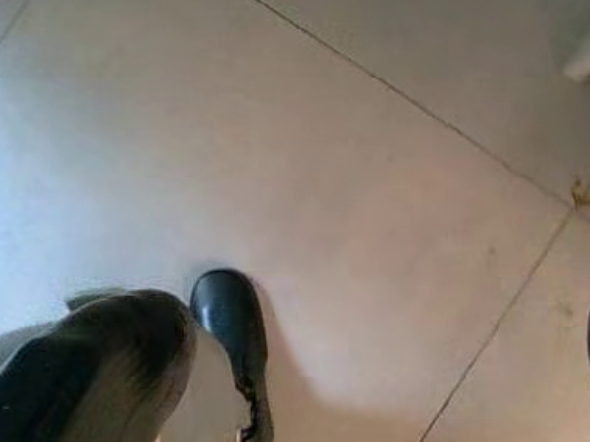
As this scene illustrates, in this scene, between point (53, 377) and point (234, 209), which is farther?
point (234, 209)

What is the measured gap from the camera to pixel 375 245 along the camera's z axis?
0.621 meters

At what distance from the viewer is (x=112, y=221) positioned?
64.2 centimetres

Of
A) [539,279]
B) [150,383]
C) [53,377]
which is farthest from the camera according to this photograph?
[539,279]

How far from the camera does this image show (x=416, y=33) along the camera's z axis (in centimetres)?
61.9

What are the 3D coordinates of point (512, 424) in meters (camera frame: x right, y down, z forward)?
(0.219, 0.205, 0.613)

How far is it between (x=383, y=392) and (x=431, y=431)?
6.3 cm

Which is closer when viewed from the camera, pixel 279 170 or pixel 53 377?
pixel 53 377

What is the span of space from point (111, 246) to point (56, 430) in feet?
1.956

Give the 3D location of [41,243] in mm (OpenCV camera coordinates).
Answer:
(-250, 23, 646)

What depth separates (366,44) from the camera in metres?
0.622

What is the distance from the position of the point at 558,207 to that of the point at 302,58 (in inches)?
11.50

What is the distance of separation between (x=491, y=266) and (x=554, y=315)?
0.265 feet

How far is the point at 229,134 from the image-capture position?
24.93 inches

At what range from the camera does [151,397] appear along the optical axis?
3.68 inches

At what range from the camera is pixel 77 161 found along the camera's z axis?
0.644 m

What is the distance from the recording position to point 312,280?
62.9 cm

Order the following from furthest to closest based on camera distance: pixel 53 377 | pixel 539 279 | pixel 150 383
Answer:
pixel 539 279 > pixel 150 383 > pixel 53 377

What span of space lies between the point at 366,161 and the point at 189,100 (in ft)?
0.604

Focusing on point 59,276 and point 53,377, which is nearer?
point 53,377

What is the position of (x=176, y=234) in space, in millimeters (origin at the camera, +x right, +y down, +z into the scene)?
(-117, 14, 638)

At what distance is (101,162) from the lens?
642 millimetres

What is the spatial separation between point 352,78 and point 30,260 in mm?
366
